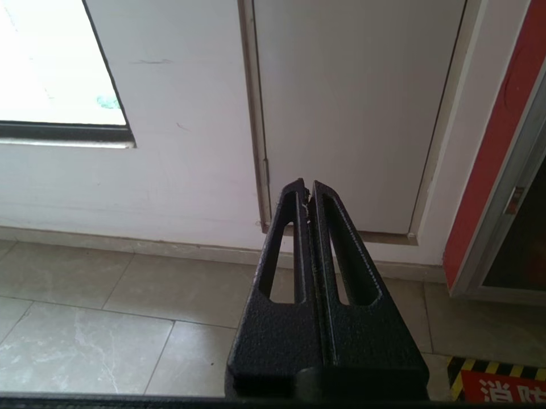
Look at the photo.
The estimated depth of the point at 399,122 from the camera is 1055 mm.
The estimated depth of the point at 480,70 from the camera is 901 mm.
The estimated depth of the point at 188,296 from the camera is 1407 mm.
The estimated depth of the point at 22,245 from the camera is 1651 mm.
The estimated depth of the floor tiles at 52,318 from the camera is 1366 mm.
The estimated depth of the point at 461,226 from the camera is 1112 mm.
